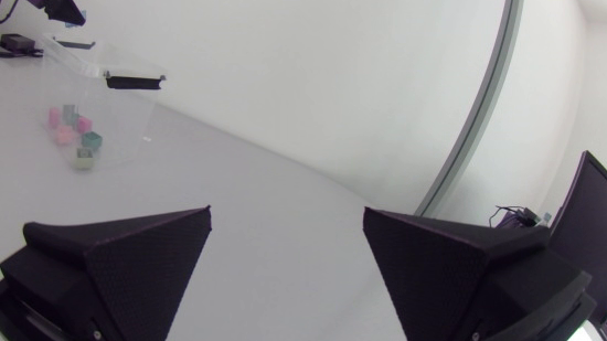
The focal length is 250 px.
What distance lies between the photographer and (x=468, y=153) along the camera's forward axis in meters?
0.610

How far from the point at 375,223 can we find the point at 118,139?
15.89 inches

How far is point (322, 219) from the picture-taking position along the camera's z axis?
21.61 inches

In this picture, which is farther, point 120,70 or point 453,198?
point 453,198

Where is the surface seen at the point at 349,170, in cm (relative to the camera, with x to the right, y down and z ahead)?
(16.1, 0.1, 87.7)

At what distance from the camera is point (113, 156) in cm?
33.1

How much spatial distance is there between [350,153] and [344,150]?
24mm

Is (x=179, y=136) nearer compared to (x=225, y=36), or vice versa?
(x=179, y=136)

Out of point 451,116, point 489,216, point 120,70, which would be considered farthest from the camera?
point 489,216

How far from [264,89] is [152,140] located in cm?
38.0

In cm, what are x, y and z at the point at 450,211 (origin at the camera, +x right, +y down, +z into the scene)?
(68.8, 20.3, 102.2)

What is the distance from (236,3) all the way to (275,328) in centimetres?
80.2

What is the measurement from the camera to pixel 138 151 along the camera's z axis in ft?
1.386

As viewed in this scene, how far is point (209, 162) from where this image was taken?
0.538 metres

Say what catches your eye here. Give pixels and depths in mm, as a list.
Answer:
- container (113,74): 237 mm

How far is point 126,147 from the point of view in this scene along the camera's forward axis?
0.351 meters

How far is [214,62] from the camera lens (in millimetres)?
688

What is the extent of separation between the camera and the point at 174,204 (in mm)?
358
